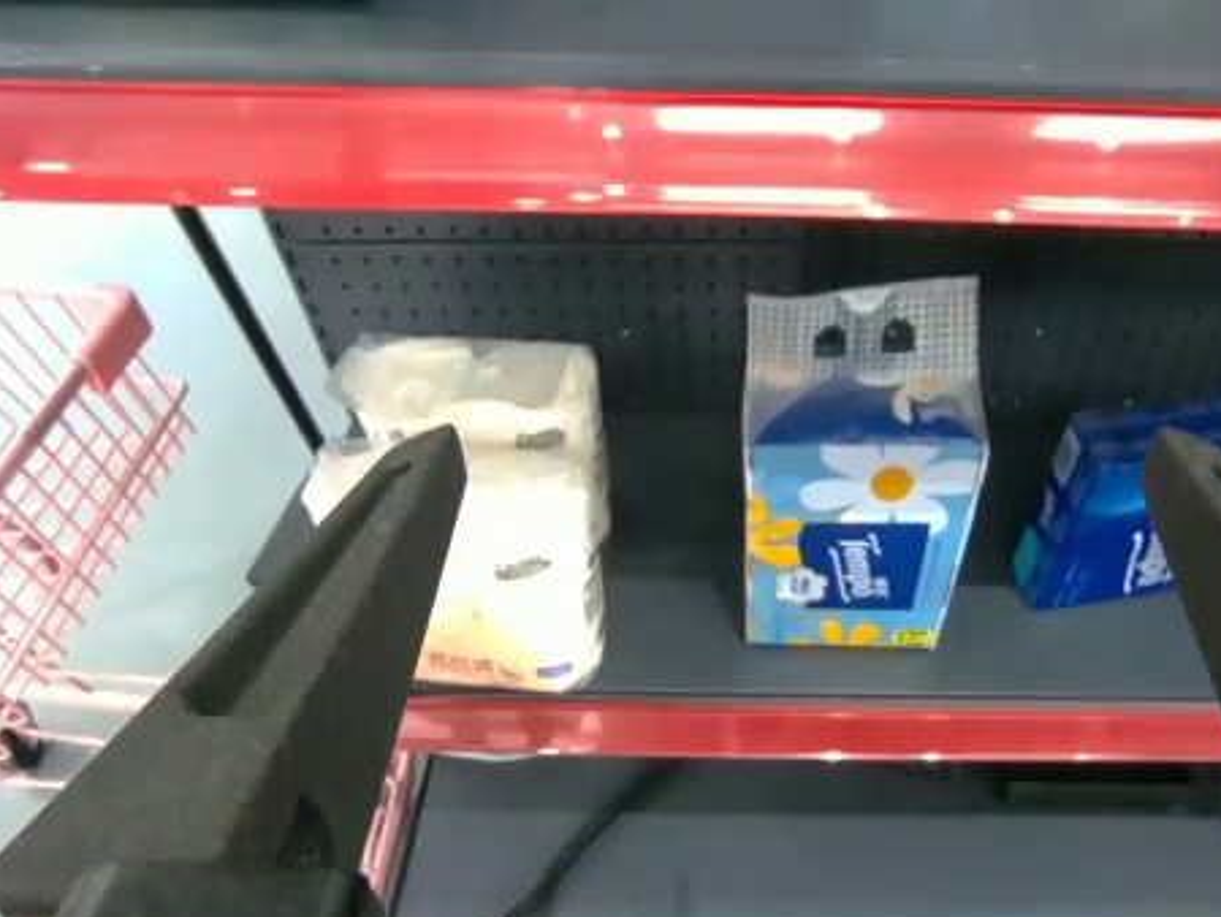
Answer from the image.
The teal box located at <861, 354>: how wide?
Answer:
13.2 cm
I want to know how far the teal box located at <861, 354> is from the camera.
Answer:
Around 50.6 cm.
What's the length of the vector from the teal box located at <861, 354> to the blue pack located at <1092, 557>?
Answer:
Approximately 23.7 cm.
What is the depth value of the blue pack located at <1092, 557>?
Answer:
61.4 cm from the camera.
